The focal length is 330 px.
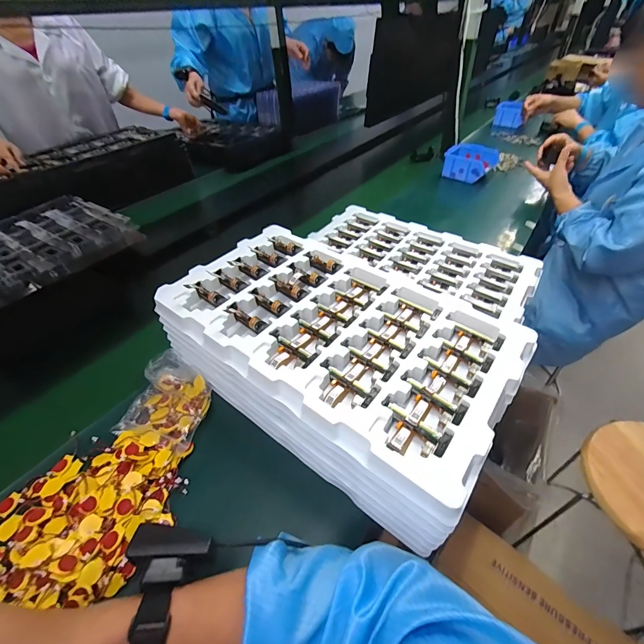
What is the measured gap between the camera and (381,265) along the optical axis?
2.113 feet

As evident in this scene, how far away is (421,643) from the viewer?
0.21 metres

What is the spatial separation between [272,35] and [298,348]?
1.25 meters

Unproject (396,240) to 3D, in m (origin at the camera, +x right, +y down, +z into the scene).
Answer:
(0.158, -0.173, 0.706)

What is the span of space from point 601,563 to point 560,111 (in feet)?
4.94

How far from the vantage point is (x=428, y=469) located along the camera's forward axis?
11.22 inches

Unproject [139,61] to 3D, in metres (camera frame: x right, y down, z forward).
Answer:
(-0.634, -0.906, 1.157)

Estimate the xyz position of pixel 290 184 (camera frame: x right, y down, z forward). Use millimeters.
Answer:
(-120, -531, 1280)

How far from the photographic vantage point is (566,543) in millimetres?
929

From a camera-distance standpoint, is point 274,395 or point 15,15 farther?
point 15,15

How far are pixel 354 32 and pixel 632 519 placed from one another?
2.54 m

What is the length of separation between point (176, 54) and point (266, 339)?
54.58 inches

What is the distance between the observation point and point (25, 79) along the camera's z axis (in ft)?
3.00

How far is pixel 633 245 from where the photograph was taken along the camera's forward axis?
0.68 meters

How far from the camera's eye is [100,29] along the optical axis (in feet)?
3.33

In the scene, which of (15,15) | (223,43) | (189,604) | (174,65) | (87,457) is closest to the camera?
(189,604)

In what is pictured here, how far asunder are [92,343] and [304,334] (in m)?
0.46

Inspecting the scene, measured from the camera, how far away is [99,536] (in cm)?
34.4

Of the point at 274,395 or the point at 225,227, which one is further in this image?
the point at 225,227

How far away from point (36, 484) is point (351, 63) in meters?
2.81

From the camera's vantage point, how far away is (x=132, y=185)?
1065 millimetres

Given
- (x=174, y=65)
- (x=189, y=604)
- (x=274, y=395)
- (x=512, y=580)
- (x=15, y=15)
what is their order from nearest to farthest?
(x=189, y=604)
(x=274, y=395)
(x=512, y=580)
(x=15, y=15)
(x=174, y=65)
